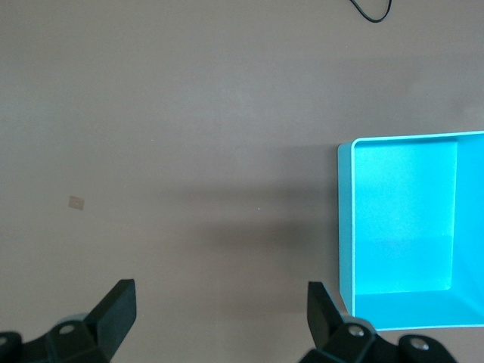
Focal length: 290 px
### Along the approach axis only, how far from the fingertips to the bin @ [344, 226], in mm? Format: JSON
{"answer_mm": 348}

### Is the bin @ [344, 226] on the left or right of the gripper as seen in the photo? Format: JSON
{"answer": "right"}

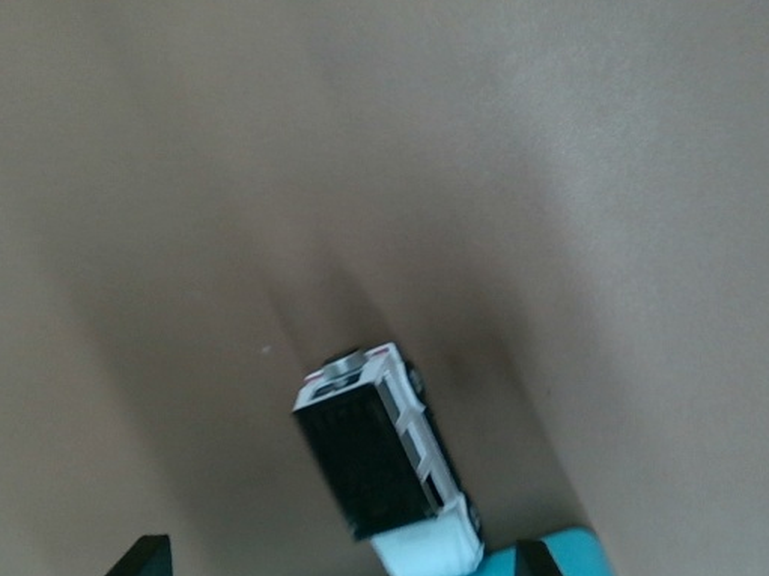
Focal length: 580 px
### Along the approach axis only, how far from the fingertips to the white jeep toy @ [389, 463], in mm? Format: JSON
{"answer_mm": 88}

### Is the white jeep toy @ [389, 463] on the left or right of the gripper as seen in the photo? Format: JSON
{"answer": "right"}

